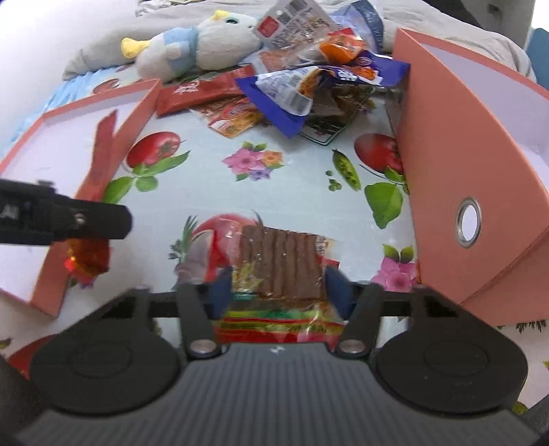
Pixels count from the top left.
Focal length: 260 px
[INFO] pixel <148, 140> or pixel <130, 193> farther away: Pixel <148, 140>.
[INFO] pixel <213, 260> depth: 17.5 centimetres.
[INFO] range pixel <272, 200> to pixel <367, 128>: 15.7 centimetres.
